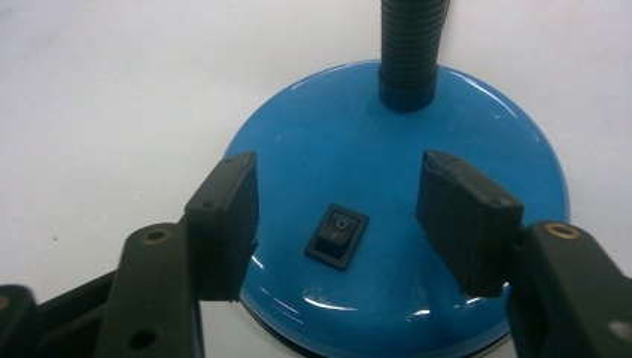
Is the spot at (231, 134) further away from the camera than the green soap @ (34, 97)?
Not in view.

Between the spot at (313, 105) and the spot at (394, 325), what's the distance? Roughly is fine.
97 millimeters.

From where this photo was taken, how far away is the dark gooseneck @ (409, 51)? Roughly is fine.
120 millimeters.

Find the black rocker switch and give the pixel.
(337, 236)

